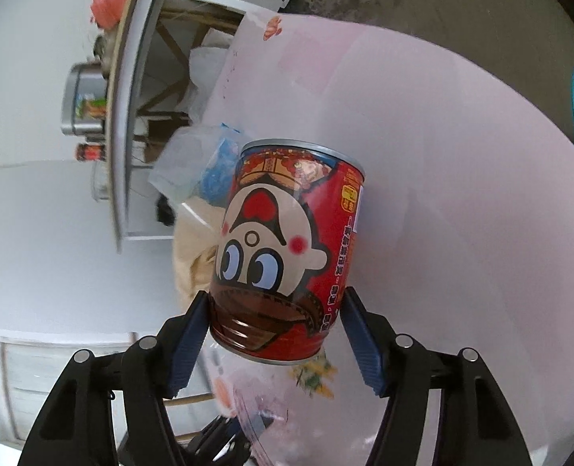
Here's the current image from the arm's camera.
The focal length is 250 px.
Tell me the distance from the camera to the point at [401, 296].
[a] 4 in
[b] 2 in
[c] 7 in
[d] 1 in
[a] 4 in
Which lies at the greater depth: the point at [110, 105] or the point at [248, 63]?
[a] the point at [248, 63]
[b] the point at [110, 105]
[b] the point at [110, 105]
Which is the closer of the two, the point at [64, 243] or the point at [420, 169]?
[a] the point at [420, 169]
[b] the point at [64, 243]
[a] the point at [420, 169]
